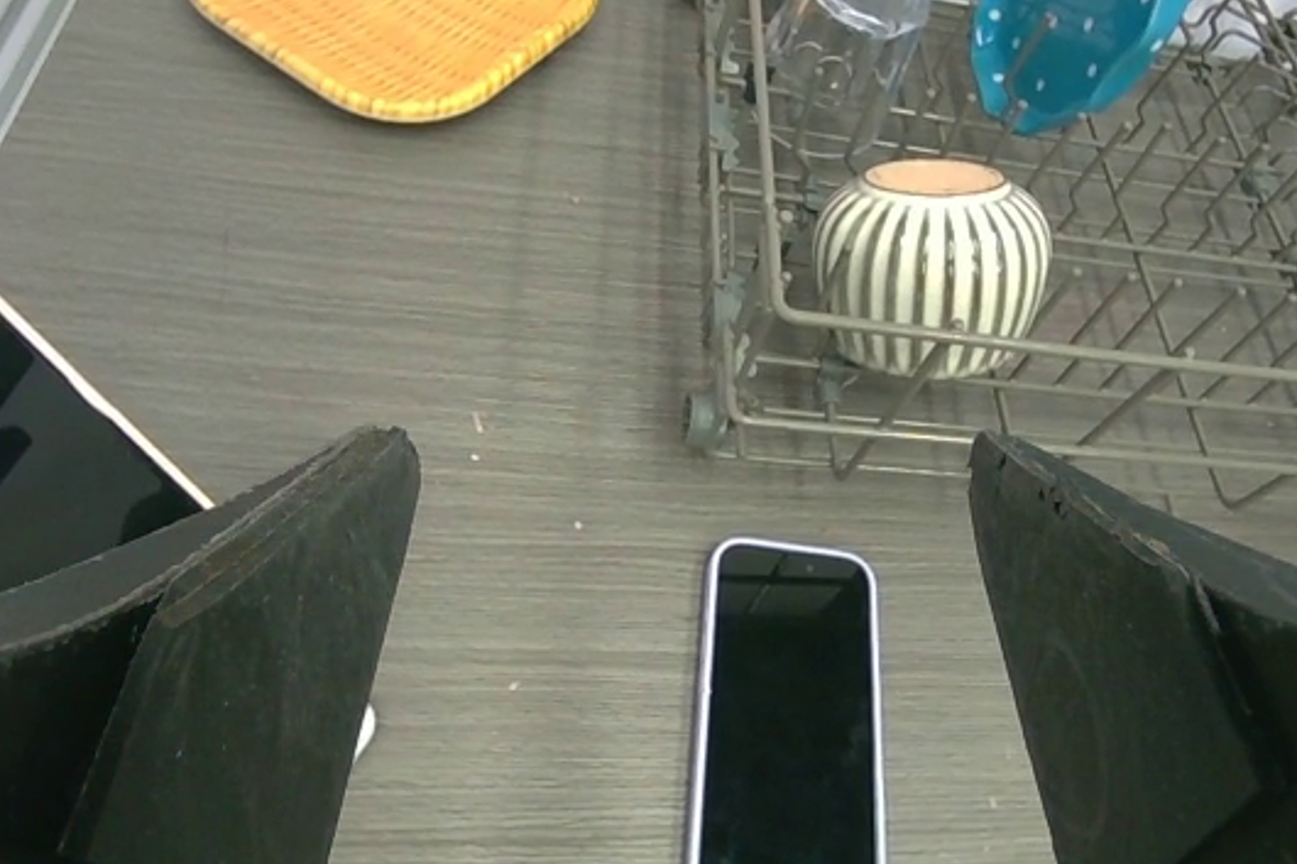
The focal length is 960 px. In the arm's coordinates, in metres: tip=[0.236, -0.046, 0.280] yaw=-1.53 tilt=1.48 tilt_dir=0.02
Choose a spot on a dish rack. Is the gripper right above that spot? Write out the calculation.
Dish rack: at (735, 365)
Where the gripper would land: (551, 772)
Gap right in the picture ~ 0.051 m
Gap up in the picture ~ 0.132 m
Picture right, in the arm's axes = (cos(yaw), sin(yaw)) = (cos(-1.53), sin(-1.53)) = (0.041, -0.999)
Picture up, in the arm's axes = (-sin(yaw), cos(yaw)) = (0.999, 0.041)
Move = gap right * picture right + gap up * picture up = 0.051 * (0.041, -0.999) + 0.132 * (0.999, 0.041) = (0.134, -0.046) m
Goal = tip + move = (0.236, -0.046) + (0.134, -0.046) = (0.370, -0.092) m
Length of the move = sqrt(0.134**2 + (-0.046)**2) = 0.142 m
Lined up (within 0.02 m)? 0.142 >= 0.02, so no
